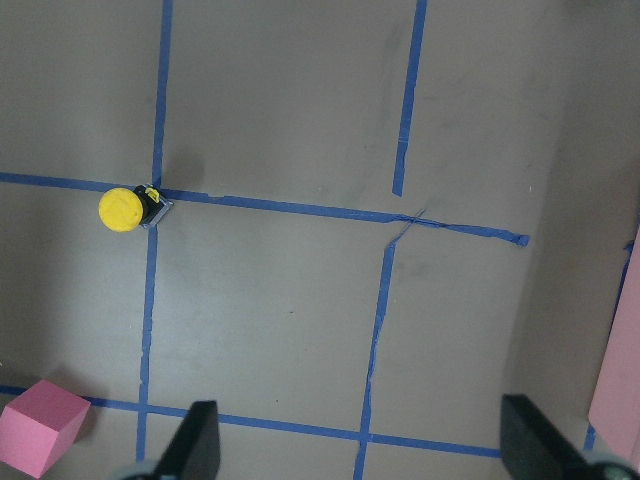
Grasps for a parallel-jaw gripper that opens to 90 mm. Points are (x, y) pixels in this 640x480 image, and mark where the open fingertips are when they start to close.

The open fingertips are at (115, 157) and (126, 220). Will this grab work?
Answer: No

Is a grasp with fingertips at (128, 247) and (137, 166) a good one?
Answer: Yes

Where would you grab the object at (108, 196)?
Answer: [[130, 177], [141, 239]]

